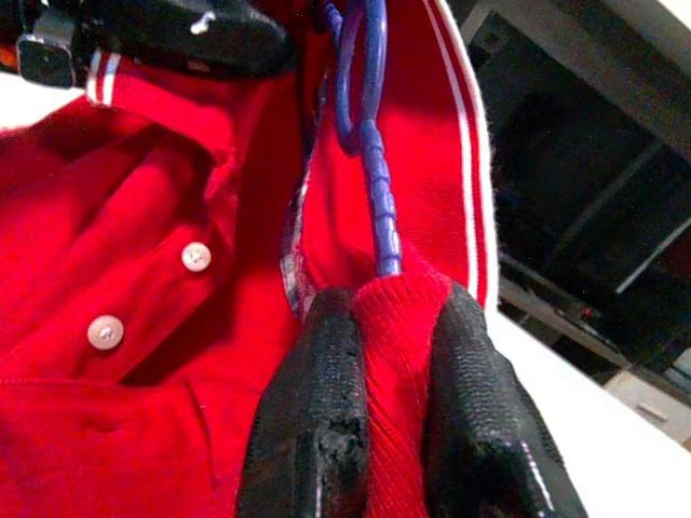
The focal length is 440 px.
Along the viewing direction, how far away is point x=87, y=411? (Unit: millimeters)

142

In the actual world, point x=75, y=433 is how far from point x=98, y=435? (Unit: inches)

0.3

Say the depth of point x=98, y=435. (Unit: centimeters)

14.1

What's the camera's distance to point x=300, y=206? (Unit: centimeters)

13.2

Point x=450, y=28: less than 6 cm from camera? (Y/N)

N

